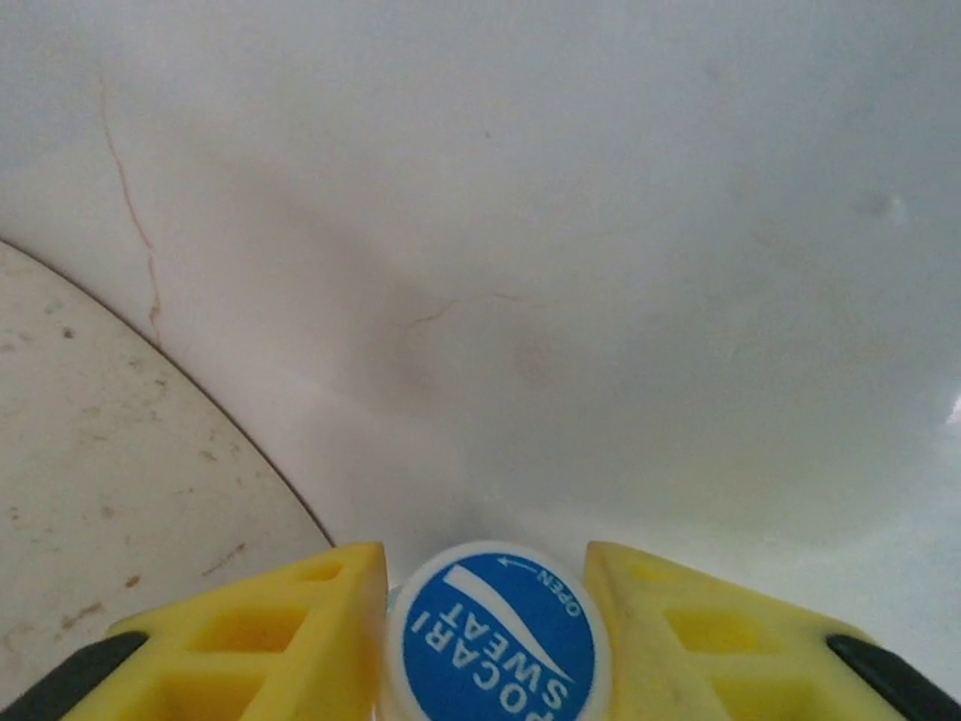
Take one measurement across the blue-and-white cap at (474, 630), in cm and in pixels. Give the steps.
Real span ≈ 2.7 cm
Endpoints: (386, 630), (604, 630)
Span in the image = 604 - 386 = 218 px
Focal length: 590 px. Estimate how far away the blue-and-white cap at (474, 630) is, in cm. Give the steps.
Depth = focal length * real span / span in the image = 590 * 2.7 / 218 = 7.3 cm
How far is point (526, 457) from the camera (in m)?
0.10
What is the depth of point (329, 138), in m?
0.08
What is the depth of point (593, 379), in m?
0.08
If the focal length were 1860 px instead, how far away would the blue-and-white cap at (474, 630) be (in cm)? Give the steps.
Depth = focal length * real span / span in the image = 1860 * 2.7 / 218 = 23.0 cm
